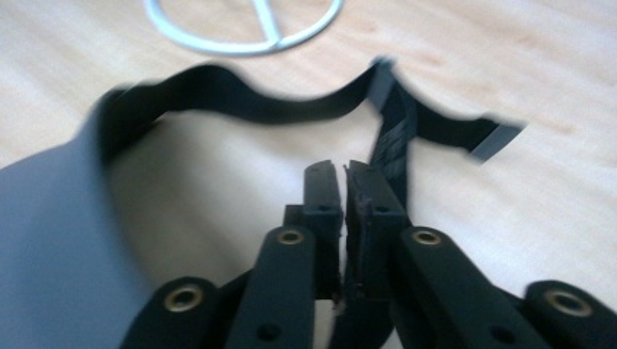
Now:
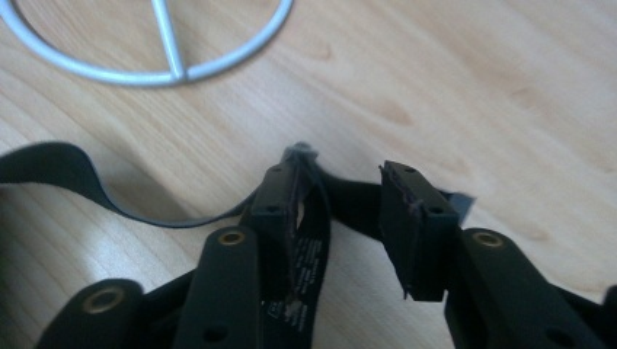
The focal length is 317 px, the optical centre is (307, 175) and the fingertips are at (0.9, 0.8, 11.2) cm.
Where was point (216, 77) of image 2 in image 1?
[296, 47]
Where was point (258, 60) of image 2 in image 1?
[322, 37]
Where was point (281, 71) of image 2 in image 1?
[340, 41]
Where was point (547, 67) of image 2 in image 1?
[542, 22]
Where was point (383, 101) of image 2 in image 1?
[417, 52]
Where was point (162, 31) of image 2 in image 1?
[261, 16]
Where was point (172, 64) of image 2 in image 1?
[268, 36]
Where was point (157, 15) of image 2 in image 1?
[256, 4]
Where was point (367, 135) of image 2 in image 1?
[410, 74]
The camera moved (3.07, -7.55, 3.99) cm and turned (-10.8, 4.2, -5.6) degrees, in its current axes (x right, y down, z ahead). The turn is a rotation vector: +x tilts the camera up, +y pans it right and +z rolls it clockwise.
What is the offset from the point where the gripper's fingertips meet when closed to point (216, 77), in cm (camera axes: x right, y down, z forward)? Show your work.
In image 1: (296, 47)
Lens distortion: small
Corrected for the turn = (296, 47) rotated by (10.8, -4.2, 5.6) degrees = (287, -32)
Shift in y = -32 - 77 = -109 px
Pixels from centre = -32 - 175 = -207 px
Depth = (focal length * move down - pixels from centre * move ahead) / shift = (317 * (-7.55) - (-207) * 3.99) / (-109) = (-2393.35 - (-825.93)) / (-109) = -1567.42 / (-109) = 14.4 cm
Right of the camera = (x - centre x) * depth / focal length = (216 - 307) * 14.4 / 317 = -4.1 cm
Down from the camera = (y - centre y) * depth / focal length = (77 - 175) * 14.4 / 317 = -4.5 cm
From the fingertips = (right, down, depth) - fingertips = (-4.1, -4.5, 14.4) - (0.9, 0.8, 11.2) = (-5.0, -5.3, 3.2) cm
Between the fingers? no
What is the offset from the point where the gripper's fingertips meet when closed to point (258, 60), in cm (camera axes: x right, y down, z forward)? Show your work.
In image 1: (322, 37)
Lens distortion: small
Corrected for the turn = (322, 37) rotated by (10.8, -4.2, 5.6) degrees = (317, -40)
Shift in y = -40 - 60 = -100 px
Pixels from centre = -40 - 175 = -215 px
Depth = (focal length * move down - pixels from centre * move ahead) / shift = (317 * (-7.55) - (-215) * 3.99) / (-100) = (-2393.35 - (-857.85)) / (-100) = -1535.5 / (-100) = 15.4 cm
Right of the camera = (x - centre x) * depth / focal length = (258 - 307) * 15.4 / 317 = -2.4 cm
Down from the camera = (y - centre y) * depth / focal length = (60 - 175) * 15.4 / 317 = -5.6 cm
From the fingertips = (right, down, depth) - fingertips = (-2.4, -5.6, 15.4) - (0.9, 0.8, 11.2) = (-3.3, -6.4, 4.2) cm
Between the fingers? no
